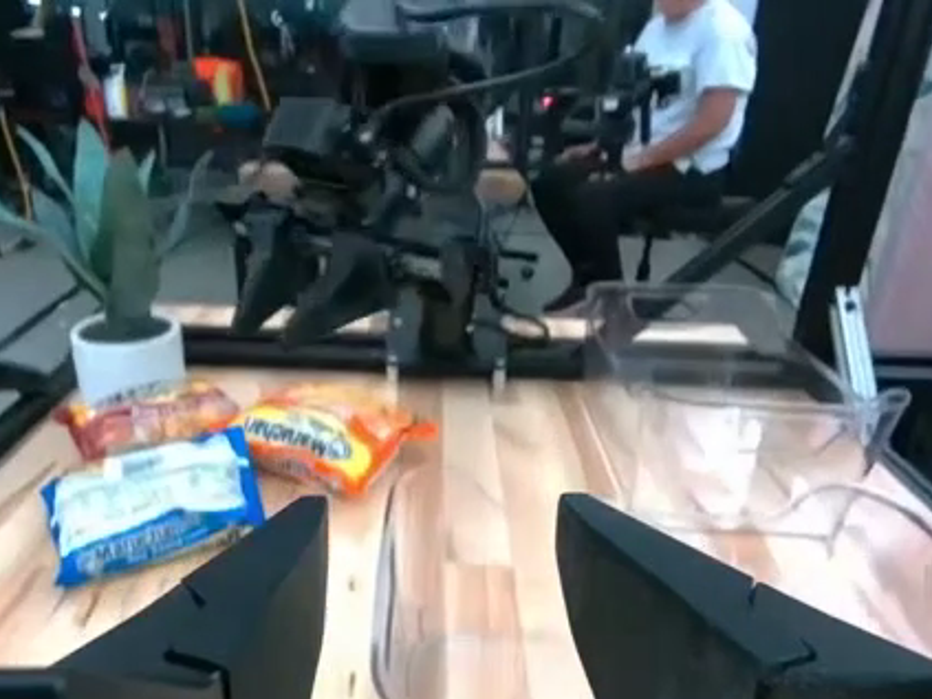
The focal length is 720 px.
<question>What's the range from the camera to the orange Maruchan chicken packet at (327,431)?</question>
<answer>The camera is 56.8 cm from the orange Maruchan chicken packet at (327,431).</answer>
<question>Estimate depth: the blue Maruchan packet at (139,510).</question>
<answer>I'd say 47.4 cm.</answer>
